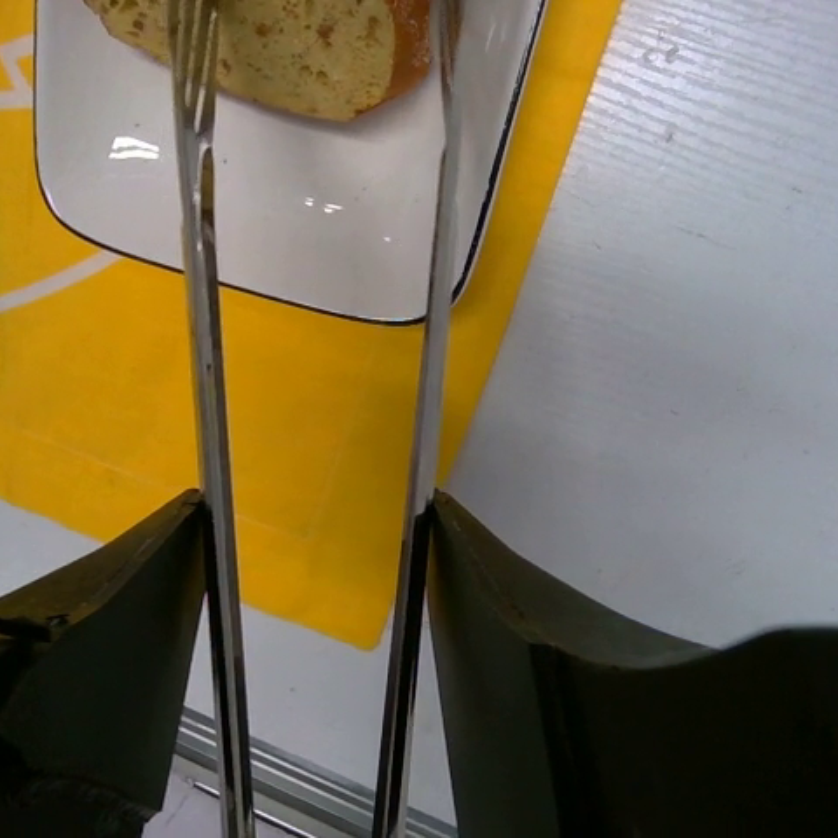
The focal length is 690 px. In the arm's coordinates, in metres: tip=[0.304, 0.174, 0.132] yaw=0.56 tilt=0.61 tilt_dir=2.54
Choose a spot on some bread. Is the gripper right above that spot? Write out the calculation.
Bread: at (329, 60)
Going straight down, the gripper lands at: (413, 378)
Offset right in the picture ≈ -0.019 m
Offset up in the picture ≈ 0.099 m
Picture right, in the arm's axes = (cos(yaw), sin(yaw)) = (cos(0.56), sin(0.56)) = (0.847, 0.531)
Picture up, in the arm's axes = (-sin(yaw), cos(yaw)) = (-0.531, 0.847)
Move = offset right × picture right + offset up × picture up = -0.019 × (0.847, 0.531) + 0.099 × (-0.531, 0.847) = (-0.069, 0.074) m
Goal = tip + move = (0.304, 0.174) + (-0.069, 0.074) = (0.235, 0.248) m
Length of the move = √((-0.069)² + 0.074²) = 0.101 m
Lined up (within 0.02 m)? 0.101 ≥ 0.02, so no
